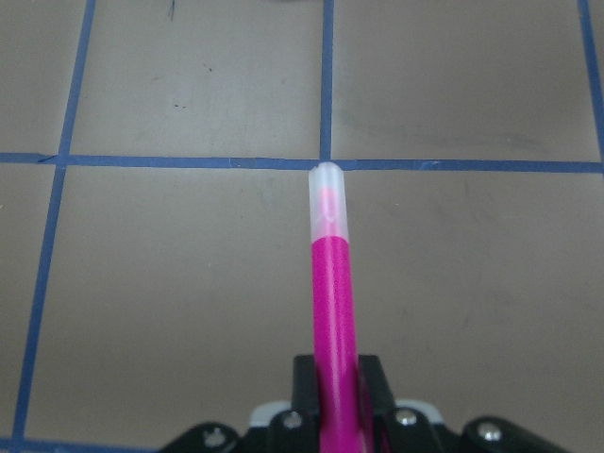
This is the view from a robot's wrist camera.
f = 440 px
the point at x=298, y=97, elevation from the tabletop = 0.0 inches
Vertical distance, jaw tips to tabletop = 7.6 inches
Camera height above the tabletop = 14.2 inches
